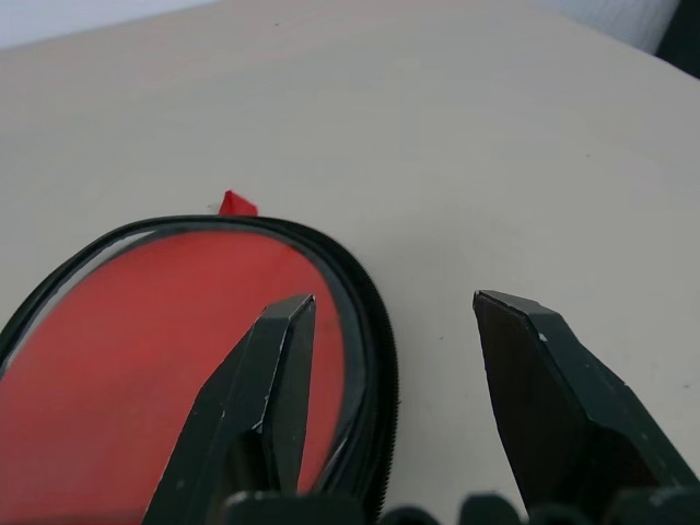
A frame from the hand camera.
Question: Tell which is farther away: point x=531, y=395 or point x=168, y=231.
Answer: Point x=168, y=231

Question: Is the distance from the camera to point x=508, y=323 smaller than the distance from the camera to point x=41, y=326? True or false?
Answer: True

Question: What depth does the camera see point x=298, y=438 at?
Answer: 76 millimeters

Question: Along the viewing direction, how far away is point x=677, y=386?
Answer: 177 millimeters

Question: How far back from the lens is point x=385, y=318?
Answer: 189 millimeters

